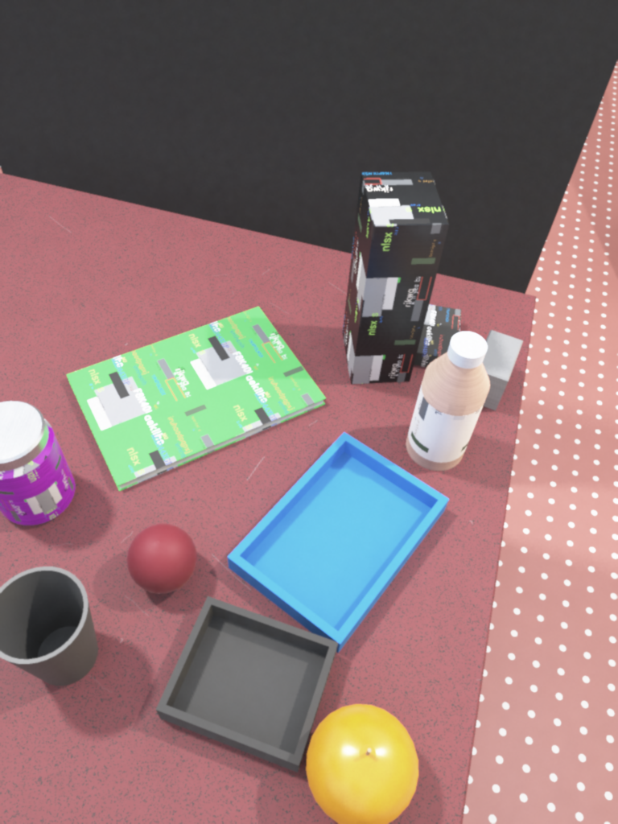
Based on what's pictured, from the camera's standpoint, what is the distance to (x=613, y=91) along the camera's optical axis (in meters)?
2.56

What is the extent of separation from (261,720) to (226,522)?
17.2 centimetres

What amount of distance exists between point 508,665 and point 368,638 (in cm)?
79.0

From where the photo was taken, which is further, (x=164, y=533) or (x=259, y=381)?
(x=259, y=381)

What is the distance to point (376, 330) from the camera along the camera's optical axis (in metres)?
0.66

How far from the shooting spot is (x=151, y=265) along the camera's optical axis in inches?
32.38

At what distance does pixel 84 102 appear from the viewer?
1000 mm

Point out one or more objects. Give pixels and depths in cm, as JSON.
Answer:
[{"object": "cup", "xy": [47, 625], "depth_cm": 53.4}, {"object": "tray", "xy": [338, 538], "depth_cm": 60.6}]

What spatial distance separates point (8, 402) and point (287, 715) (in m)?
0.33

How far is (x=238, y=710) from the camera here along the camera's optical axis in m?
0.52

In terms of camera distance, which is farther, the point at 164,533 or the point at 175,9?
the point at 175,9

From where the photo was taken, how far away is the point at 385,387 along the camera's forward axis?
720 millimetres

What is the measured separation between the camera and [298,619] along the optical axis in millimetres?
555

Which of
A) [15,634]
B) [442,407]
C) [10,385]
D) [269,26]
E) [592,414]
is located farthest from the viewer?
[592,414]

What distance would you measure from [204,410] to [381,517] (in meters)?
0.20

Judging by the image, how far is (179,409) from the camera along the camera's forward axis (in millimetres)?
677

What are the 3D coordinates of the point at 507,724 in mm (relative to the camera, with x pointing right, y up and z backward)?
(341, -537, -1167)

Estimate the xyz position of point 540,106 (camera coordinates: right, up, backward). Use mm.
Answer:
(278, 367, -815)
